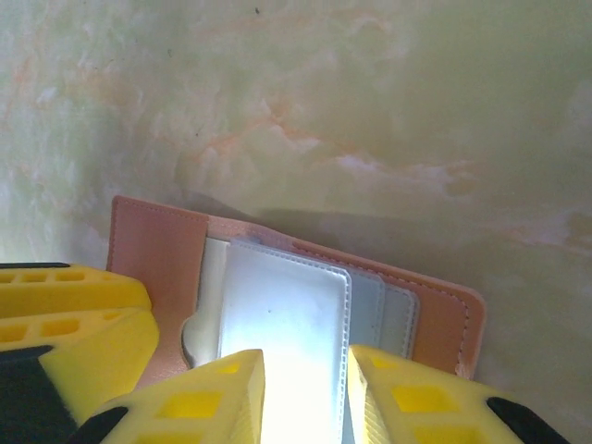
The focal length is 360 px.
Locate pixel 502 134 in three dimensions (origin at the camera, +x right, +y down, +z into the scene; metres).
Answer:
(0.051, -0.022, 0.089)

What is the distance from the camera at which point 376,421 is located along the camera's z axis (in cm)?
6.1

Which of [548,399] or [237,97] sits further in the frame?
[237,97]

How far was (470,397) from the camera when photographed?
0.064 meters

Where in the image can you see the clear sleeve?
[283,315]

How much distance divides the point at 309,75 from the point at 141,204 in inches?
3.71

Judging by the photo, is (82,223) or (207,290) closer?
(207,290)

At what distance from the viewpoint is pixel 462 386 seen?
0.222ft

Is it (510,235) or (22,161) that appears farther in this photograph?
(22,161)

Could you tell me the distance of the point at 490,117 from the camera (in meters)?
0.091

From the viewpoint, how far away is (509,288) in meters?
0.090

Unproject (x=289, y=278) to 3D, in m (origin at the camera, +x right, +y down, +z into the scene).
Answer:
(-0.003, 0.017, 0.111)

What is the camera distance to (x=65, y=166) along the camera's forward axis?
0.227m

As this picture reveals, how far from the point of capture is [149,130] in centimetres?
17.4

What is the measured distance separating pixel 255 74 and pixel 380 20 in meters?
0.049

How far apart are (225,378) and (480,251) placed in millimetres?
70

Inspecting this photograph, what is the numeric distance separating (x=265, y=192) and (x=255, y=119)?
0.028 meters

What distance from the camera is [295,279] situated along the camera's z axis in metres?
0.109
